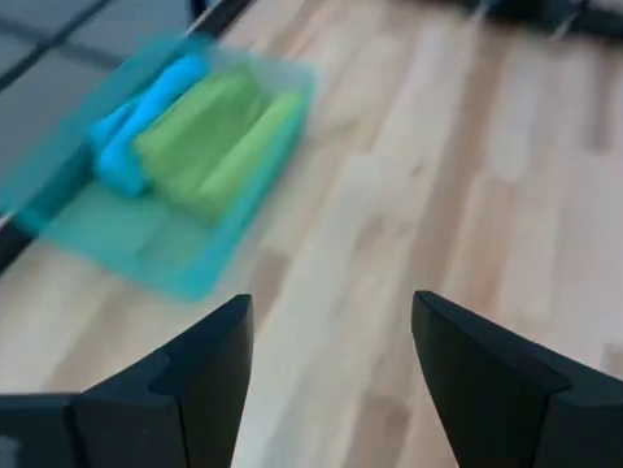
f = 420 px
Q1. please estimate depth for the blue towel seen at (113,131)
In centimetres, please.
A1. About 39.3 centimetres

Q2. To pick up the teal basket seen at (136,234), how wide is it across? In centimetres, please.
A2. About 20.0 centimetres

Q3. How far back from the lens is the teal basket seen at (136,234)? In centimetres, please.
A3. About 38.7 centimetres

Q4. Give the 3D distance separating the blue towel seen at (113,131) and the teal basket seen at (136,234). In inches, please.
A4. About 3.9 inches

